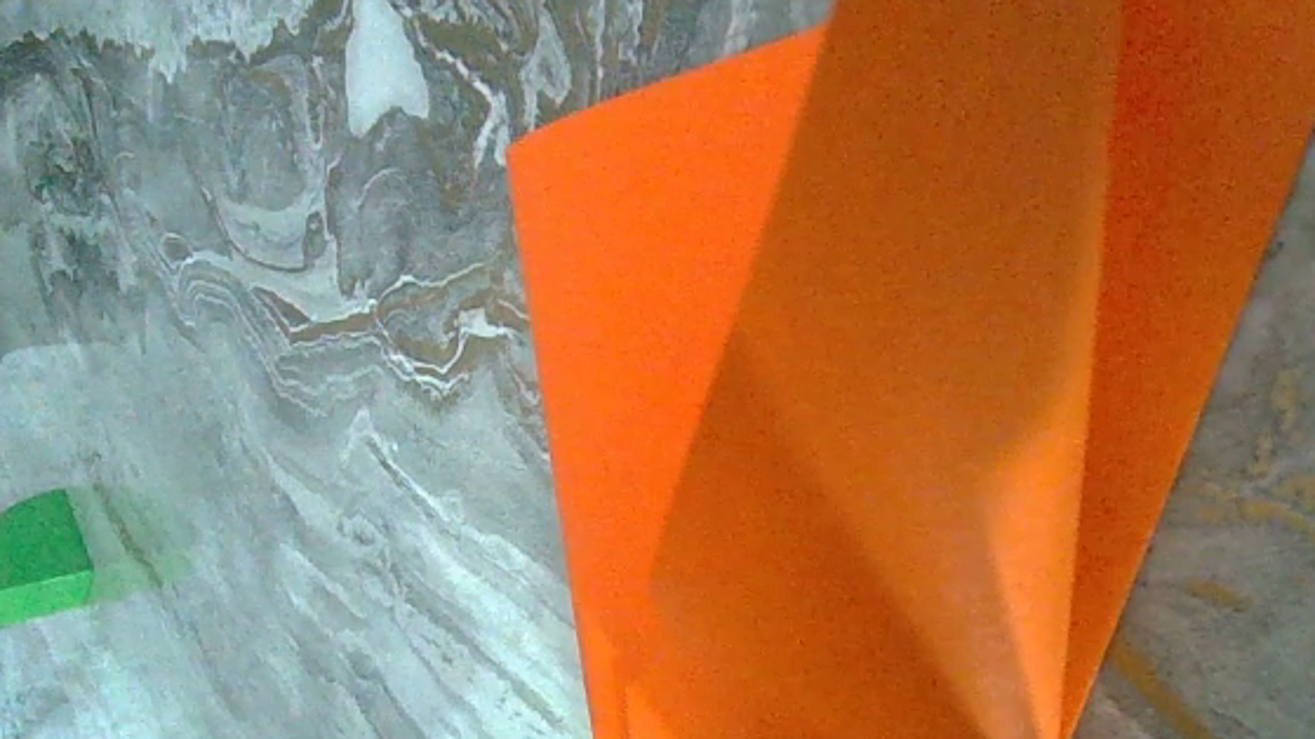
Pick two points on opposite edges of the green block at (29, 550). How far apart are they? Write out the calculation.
True size: about 3.9 cm
Edge pixels: (16, 501), (47, 615)
Size in pixels = sqrt((47 - 16)^2 + (615 - 501)^2) = 118 px
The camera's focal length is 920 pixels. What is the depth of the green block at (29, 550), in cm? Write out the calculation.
Distance from the camera = focal length * true size / size in pixels = 920 * 3.9 / 118 = 30.4 cm
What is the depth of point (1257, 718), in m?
0.06
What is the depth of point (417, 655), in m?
0.14
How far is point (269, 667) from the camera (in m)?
0.20
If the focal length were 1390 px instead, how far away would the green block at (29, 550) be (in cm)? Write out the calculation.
Distance from the camera = focal length * true size / size in pixels = 1390 * 3.9 / 118 = 45.9 cm
